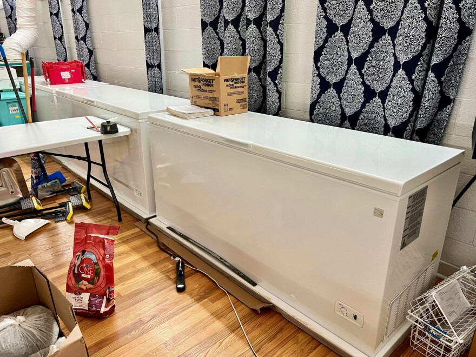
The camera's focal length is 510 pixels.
Please work out how wide the red bag of dog food at (92, 270) is. [cm] No need to be exact. Say it as you would aloud.
Twenty-two centimetres.

Please work out how wide the cardboard box at (221, 86) is. [cm] No need to be exact. Say it as you would aloud.
Thirty-four centimetres.

I'd like the real length of the red bag of dog food at (92, 270), please. [cm] No need to be exact. Say it as you would aloud.
Forty-five centimetres.

For this photo, is the red bag of dog food at (92, 270) or the metal table frame at (89, 174) closer to the camera?
The red bag of dog food.

How far is the cardboard box at (221, 86) from me, looking through this camera, in cm? No need to be exact. Say it as you would aloud.
Two hundred ninety-three centimetres.

